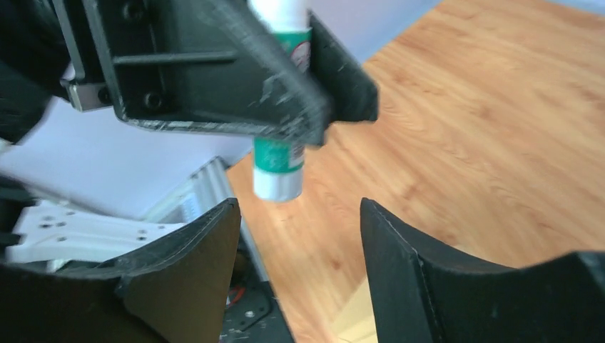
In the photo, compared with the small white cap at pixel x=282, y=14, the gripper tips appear lower.
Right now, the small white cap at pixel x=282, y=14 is 8.7 cm from the gripper tips.
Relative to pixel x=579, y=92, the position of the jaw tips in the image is lower.
